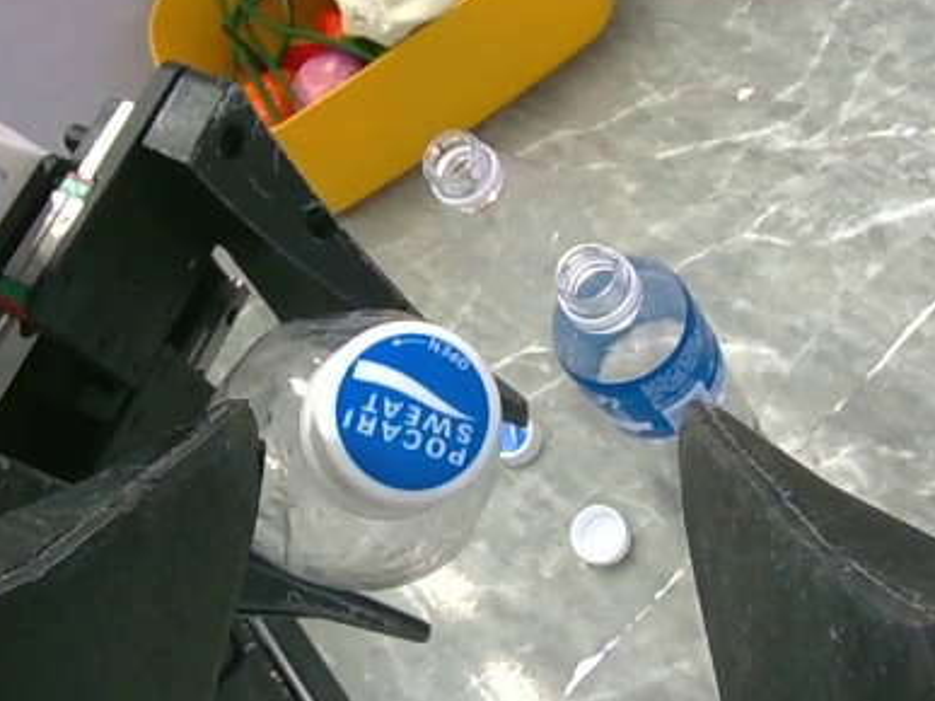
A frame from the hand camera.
Question: Which direction in the picture, left or right, would the blue-labelled bottle at [639, 349] travel if it were pushed directly toward the gripper?
Answer: left

Question: If things can only be pushed leftward in the camera's view, which of the labelled bottle at [375, 404] or the white cap at [602, 533] should be pushed to widen the gap between them?
Answer: the labelled bottle

Question: Working up from the photo's lower edge, would the labelled bottle at [375, 404] be met later than the white cap at [602, 533]?
Answer: yes

Question: If you number the objects in this photo along a horizontal line so that the white cap at [602, 533] gets a larger number than the labelled bottle at [375, 404], do you start counting from the left or right?
Answer: left

Question: A helper must lay a rope straight from the camera to one object. Which requires the longest rope, the labelled bottle at [375, 404] or the white cap at [602, 533]?
Answer: the white cap

Question: Judging sizes from this photo as if everything were the same distance away, would you overestimate or underestimate the size of the labelled bottle at [375, 404] relative to the blue-labelled bottle at [639, 349]?
Answer: overestimate

